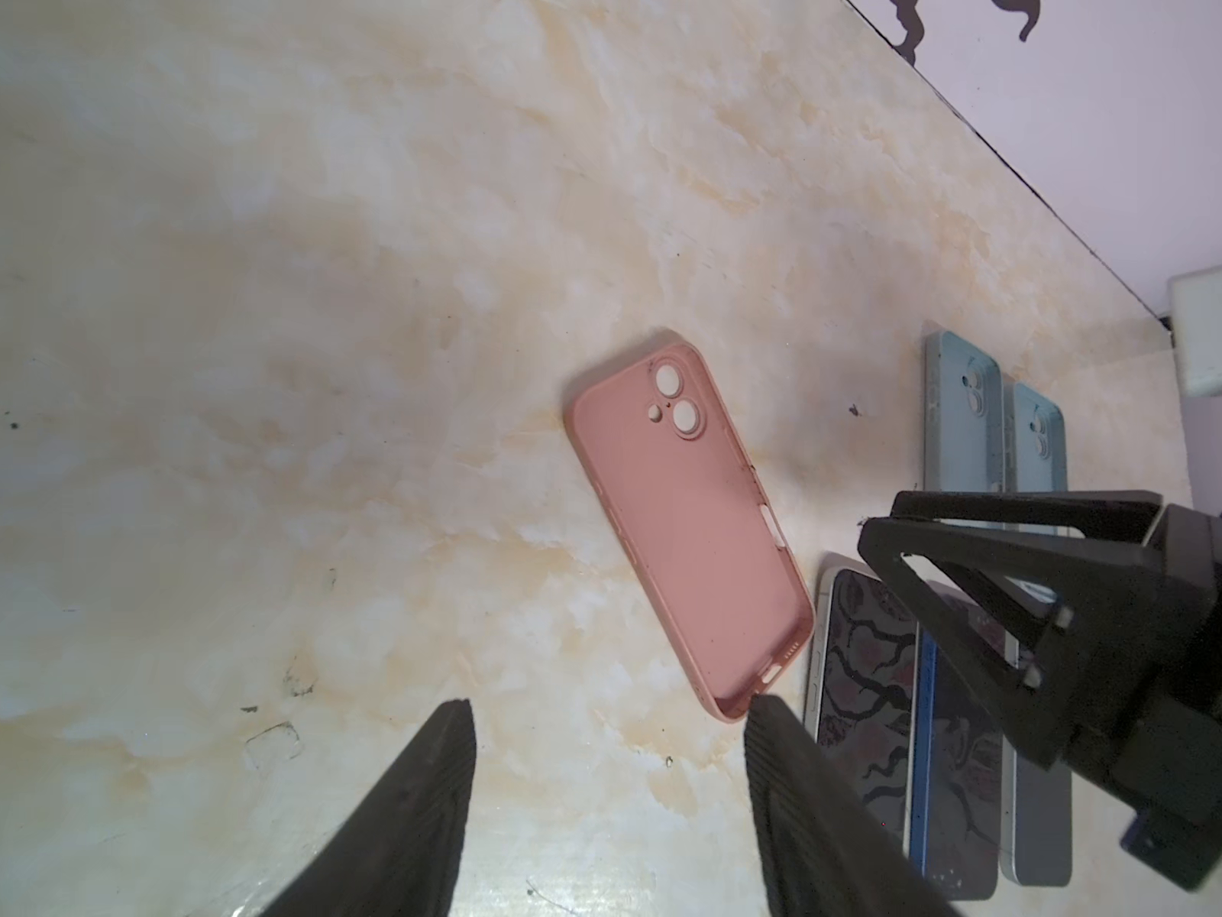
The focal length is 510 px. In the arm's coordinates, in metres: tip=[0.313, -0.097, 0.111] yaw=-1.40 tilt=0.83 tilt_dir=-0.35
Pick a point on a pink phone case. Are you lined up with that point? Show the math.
Pink phone case: at (678, 488)
Going straight down, the gripper lands at: (469, 652)
Offset right in the image: about 0.092 m
Offset up in the image: about 0.060 m
Image right, in the arm's axes = (cos(yaw), sin(yaw)) = (cos(-1.40), sin(-1.40)) = (0.170, -0.985)
Image up, in the arm's axes = (-sin(yaw), cos(yaw)) = (0.985, 0.170)
Move = offset right * image right + offset up * image up = 0.092 * (0.170, -0.985) + 0.060 * (0.985, 0.170) = (0.075, -0.080) m
New position = tip + move = (0.313, -0.097) + (0.075, -0.080) = (0.388, -0.177) m
Distance to move = sqrt(0.075^2 + (-0.080)^2) = 0.110 m
Lined up (within 0.02 m)? 0.110 >= 0.02, so no
